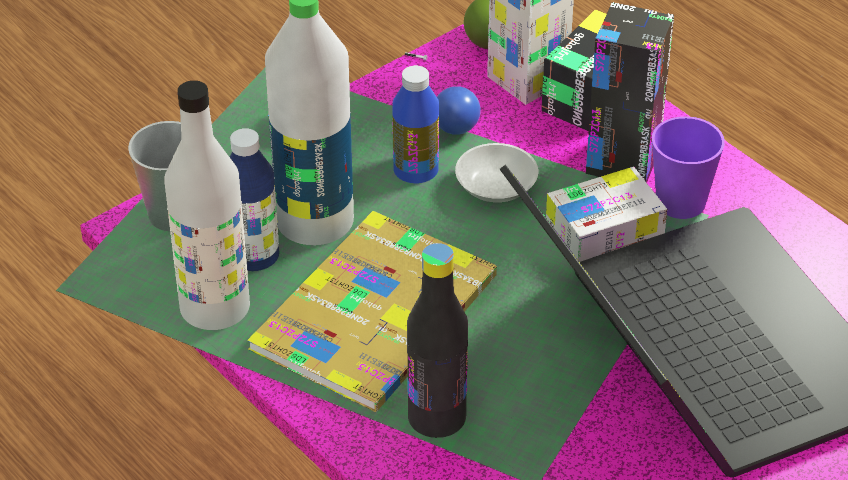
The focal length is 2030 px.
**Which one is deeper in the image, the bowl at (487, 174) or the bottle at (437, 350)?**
the bowl

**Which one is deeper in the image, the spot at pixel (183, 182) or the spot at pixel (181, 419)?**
the spot at pixel (181, 419)

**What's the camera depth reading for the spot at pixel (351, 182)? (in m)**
2.25 metres

